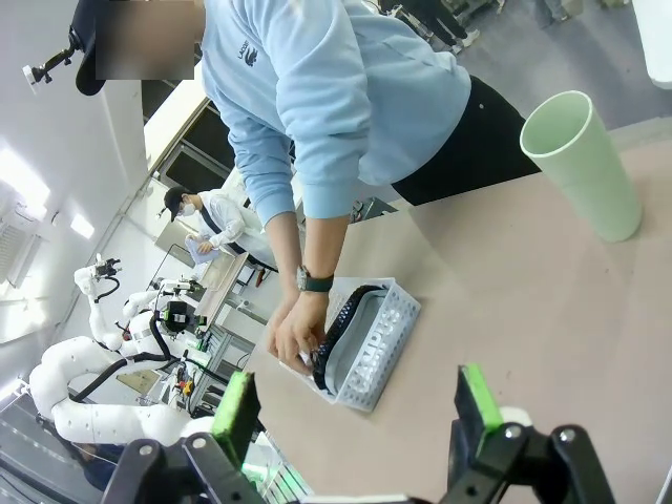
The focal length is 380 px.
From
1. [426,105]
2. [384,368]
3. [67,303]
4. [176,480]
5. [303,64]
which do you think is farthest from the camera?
[67,303]

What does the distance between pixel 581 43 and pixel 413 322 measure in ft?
8.429

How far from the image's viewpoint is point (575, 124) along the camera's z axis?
319 mm

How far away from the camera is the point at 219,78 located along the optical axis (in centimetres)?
64.8

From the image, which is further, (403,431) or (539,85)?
(539,85)

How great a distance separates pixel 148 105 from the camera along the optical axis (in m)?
4.575

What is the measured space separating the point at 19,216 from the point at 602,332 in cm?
335.3

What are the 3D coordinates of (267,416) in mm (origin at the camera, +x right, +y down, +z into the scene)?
(-167, 380, 859)

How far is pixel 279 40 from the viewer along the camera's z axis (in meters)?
0.485

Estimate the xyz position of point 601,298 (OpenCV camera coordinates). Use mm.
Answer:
(282, 41, 331)

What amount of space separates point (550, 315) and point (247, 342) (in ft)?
7.486

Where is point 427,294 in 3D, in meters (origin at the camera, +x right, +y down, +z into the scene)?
(0.152, 0.057, 0.609)

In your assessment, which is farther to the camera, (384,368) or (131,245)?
(131,245)

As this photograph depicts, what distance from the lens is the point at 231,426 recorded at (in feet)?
0.362

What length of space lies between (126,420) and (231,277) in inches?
59.81

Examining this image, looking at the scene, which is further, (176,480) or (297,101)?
(297,101)

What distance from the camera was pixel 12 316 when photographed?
2738 mm

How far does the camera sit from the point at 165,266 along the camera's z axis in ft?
17.652

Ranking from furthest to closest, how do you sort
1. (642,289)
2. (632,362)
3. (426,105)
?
(426,105) → (642,289) → (632,362)

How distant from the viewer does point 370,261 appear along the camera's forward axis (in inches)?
33.53

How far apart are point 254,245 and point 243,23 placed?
201.8 cm

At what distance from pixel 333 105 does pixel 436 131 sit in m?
0.269

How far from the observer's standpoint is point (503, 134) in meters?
0.677
